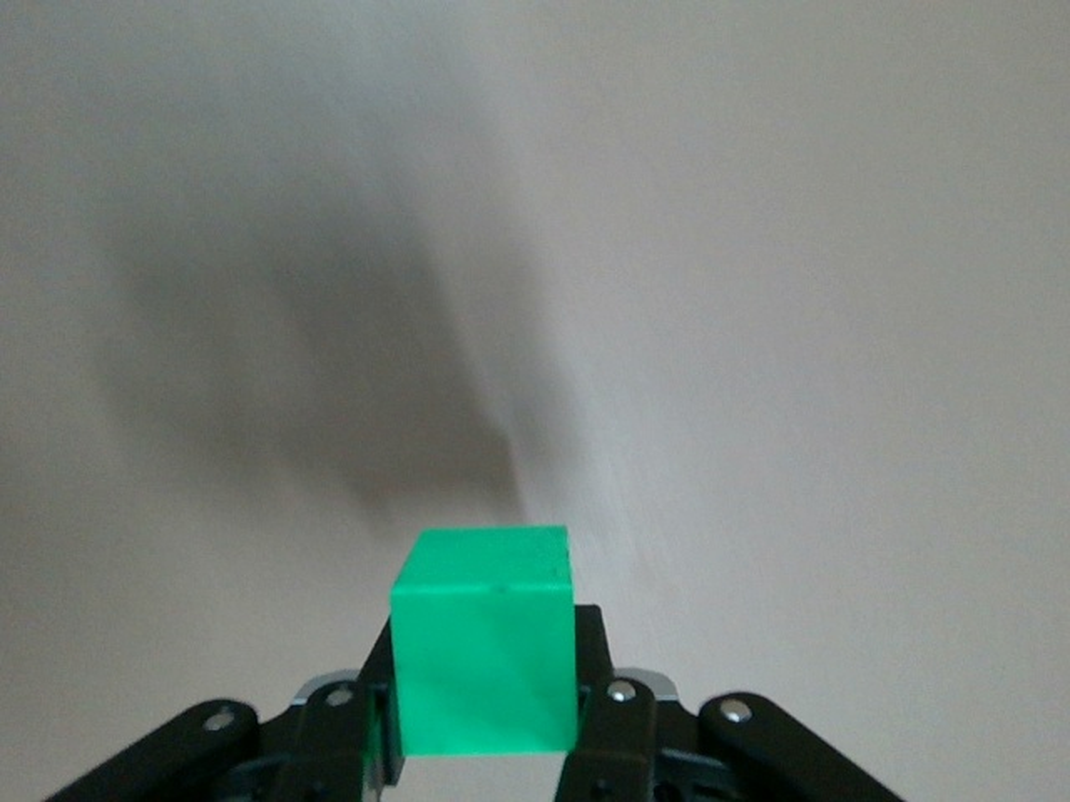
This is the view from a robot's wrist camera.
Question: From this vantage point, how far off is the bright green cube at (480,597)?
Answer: Roughly 12.1 centimeters from the viewpoint.

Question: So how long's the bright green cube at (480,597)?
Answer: 4.8 centimeters, roughly.

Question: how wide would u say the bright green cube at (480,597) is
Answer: Somewhere near 3.4 centimeters.

